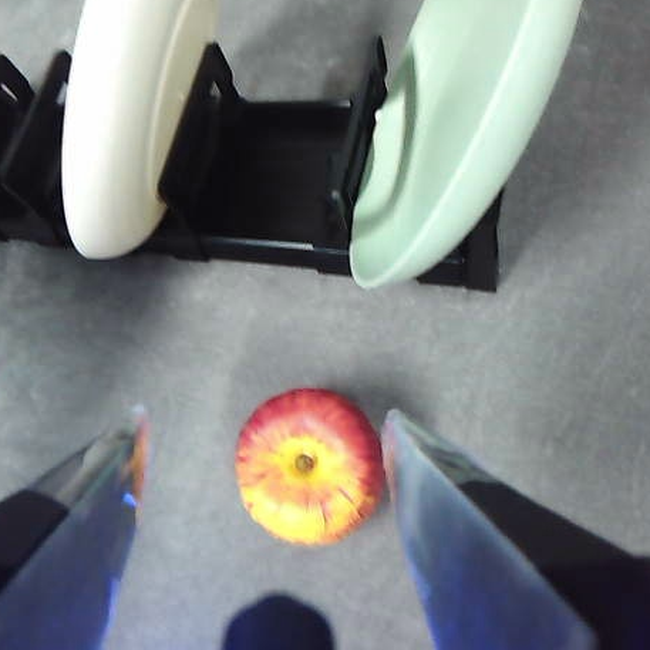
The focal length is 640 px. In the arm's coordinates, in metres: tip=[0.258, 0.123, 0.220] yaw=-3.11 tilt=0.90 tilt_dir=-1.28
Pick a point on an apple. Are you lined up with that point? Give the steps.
Apple: pixel (309, 465)
Spot straight below the gripper: (396, 556)
Offset right in the image ≈ -0.030 m
Offset up in the image ≈ 0.033 m
Image right, in the arm's axes = (cos(yaw), sin(yaw)) = (cos(-3.11), sin(-3.11)) = (-1.000, -0.032)
Image up, in the arm's axes = (-sin(yaw), cos(yaw)) = (0.032, -1.000)
Move = offset right * image right + offset up * image up = -0.030 * (-1.000, -0.032) + 0.033 * (0.032, -1.000) = (0.031, -0.032) m
Goal = tip + move = (0.258, 0.123) + (0.031, -0.032) = (0.289, 0.091) m
Length of the move = sqrt(0.031^2 + (-0.032)^2) = 0.045 m
Lined up (within 0.02 m)? 0.045 >= 0.02, so no
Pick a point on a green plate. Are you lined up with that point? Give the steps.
Green plate: pixel (461, 39)
Spot straight below the gripper: (396, 556)
Offset right in the image ≈ 0.065 m
Offset up in the image ≈ 0.247 m
Image right, in the arm's axes = (cos(yaw), sin(yaw)) = (cos(-3.11), sin(-3.11)) = (-1.000, -0.032)
Image up, in the arm's axes = (-sin(yaw), cos(yaw)) = (0.032, -1.000)
Move = offset right * image right + offset up * image up = 0.065 * (-1.000, -0.032) + 0.247 * (0.032, -1.000) = (-0.057, -0.249) m
Goal = tip + move = (0.258, 0.123) + (-0.057, -0.249) = (0.201, -0.126) m
Length of the move = sqrt((-0.057)^2 + (-0.249)^2) = 0.255 m
Lined up (within 0.02 m)? 0.255 >= 0.02, so no
